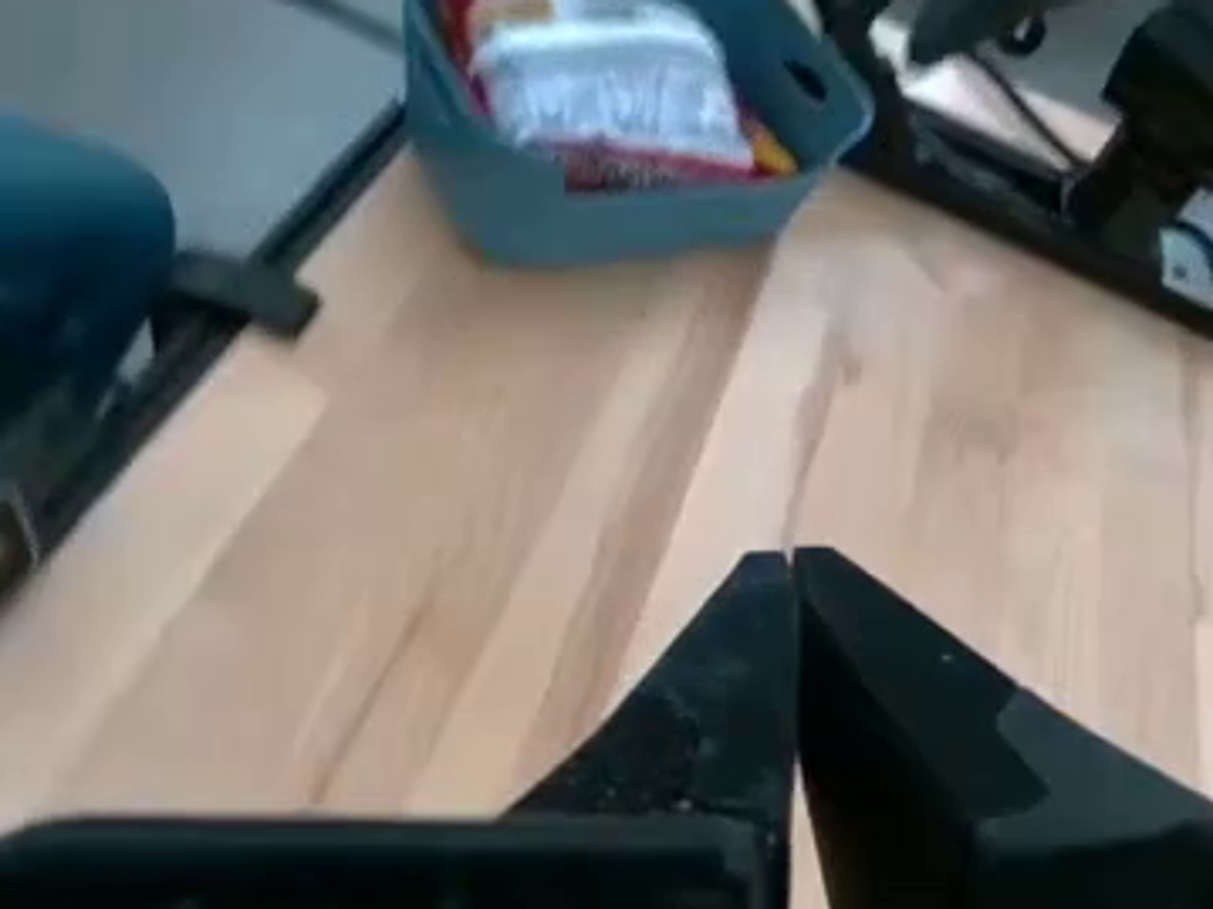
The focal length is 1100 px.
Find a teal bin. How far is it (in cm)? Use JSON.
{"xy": [603, 204], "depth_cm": 46.4}
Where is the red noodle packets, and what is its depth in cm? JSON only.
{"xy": [599, 79], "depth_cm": 47.3}
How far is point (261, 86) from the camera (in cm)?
178.2
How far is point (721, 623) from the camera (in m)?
0.09
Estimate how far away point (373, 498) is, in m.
0.40
